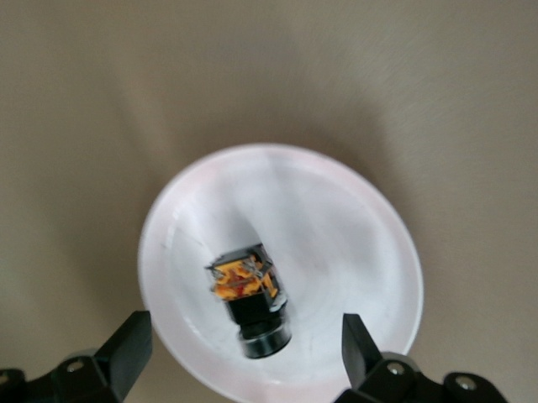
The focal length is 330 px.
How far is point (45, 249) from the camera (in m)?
0.268
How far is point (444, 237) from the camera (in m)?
0.195
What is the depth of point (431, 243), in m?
0.198
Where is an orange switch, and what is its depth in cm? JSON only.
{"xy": [250, 298], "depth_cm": 19.3}
